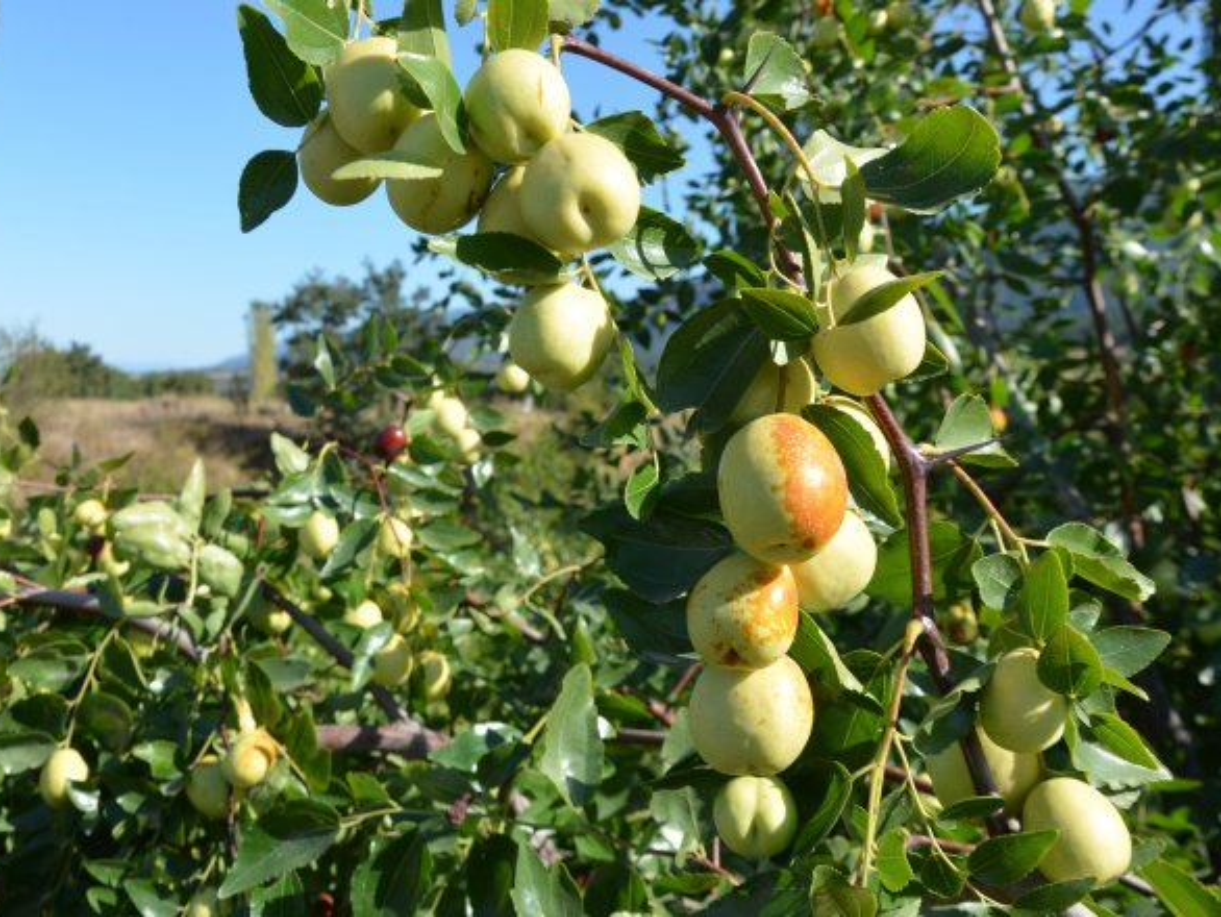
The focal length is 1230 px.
(1) Figure out whether the surface at (782, 372) or the surface at (569, 759) is nearer the camera. Reply in plain English.
Solution: That would be the surface at (782, 372).
(2) What's the range from the camera to the yellow-green fruit located at (782, 488)? Reply in plain English.
Solution: Its depth is about 11.2 inches.
(3) Depth to the green leaf located at (936, 161), please. Reply in plain English.
Solution: Roughly 12.5 inches.
(4) Let me know the depth of the surface at (967, 701). Reply in plain English.
Solution: Looks like 13.0 inches.
(5) How much is the distance from the green leaf located at (936, 161) to the yellow-green fruit located at (782, 488)? Reply in plain English.
Solution: approx 4.0 inches
(6) Please tell me the depth of the surface at (596, 205) as seen from the camera. Reply in plain English.
Solution: About 11.9 inches.
(7) How far does the surface at (569, 759) sit from the surface at (782, 372)? Reply in plain English.
Solution: About 6.8 inches apart.
